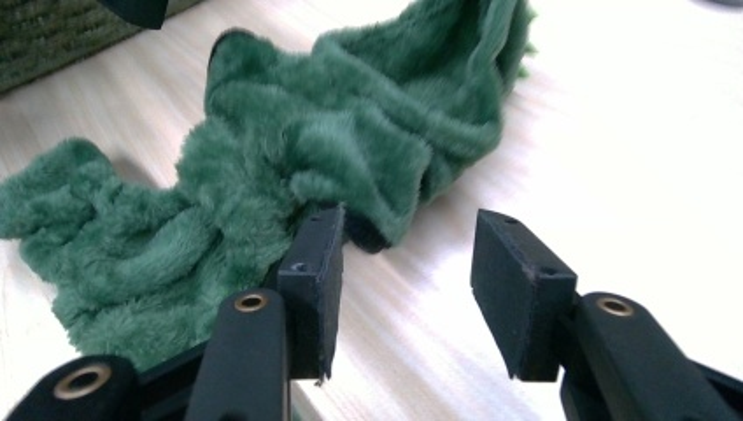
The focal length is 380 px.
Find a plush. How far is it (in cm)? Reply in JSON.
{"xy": [351, 125], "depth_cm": 15.7}
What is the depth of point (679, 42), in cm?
23.0
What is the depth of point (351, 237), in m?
0.16
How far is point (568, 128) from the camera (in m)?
0.21
